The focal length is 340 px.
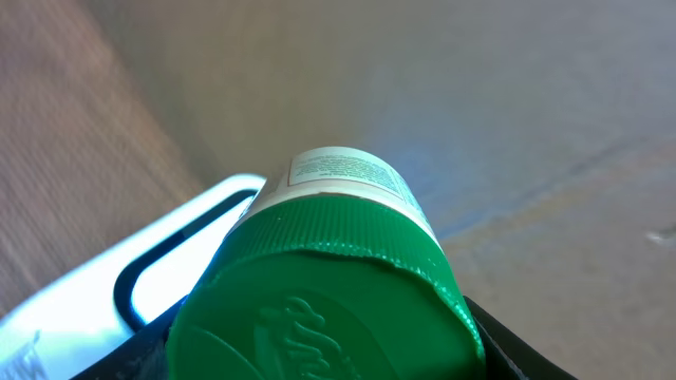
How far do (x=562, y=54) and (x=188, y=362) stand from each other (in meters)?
0.186

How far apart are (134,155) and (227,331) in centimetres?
21.2

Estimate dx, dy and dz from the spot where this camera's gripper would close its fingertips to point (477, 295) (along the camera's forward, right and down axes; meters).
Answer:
(0.110, 0.086, 0.029)

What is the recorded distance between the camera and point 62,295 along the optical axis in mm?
110

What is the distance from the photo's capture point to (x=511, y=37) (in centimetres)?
16.2

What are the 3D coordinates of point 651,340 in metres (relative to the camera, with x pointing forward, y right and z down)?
(0.172, 0.160, 0.077)

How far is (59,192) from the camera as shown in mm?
186

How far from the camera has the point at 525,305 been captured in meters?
0.194

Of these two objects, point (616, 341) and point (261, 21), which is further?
point (261, 21)

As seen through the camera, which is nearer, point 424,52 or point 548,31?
point 548,31

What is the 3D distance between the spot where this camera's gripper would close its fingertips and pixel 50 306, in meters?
0.092

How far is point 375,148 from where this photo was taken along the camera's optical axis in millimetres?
208

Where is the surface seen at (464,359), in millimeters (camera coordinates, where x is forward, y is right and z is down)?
(62, 24, 31)

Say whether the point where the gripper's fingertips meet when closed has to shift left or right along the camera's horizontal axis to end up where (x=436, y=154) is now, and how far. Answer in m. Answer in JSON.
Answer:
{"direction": "right", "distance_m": 0.057}

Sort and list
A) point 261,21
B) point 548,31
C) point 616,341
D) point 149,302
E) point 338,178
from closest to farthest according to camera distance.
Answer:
point 338,178, point 149,302, point 548,31, point 616,341, point 261,21

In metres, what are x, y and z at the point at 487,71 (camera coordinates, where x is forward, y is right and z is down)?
(0.171, 0.076, -0.059)

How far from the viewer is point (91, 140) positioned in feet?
0.704

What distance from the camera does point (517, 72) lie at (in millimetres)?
165

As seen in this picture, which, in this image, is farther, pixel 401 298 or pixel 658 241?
pixel 658 241

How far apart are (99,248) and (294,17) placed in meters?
0.174

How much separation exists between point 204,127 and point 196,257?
0.153 meters

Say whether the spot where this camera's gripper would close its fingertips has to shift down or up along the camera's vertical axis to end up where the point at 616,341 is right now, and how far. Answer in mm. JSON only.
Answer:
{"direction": "down", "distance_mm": 46}

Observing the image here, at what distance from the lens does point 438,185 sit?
19.7 cm

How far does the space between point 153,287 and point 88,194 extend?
0.109 m

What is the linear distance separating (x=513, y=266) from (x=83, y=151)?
0.863 feet

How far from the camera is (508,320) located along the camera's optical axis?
0.201m

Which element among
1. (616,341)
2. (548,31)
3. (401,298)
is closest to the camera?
(401,298)
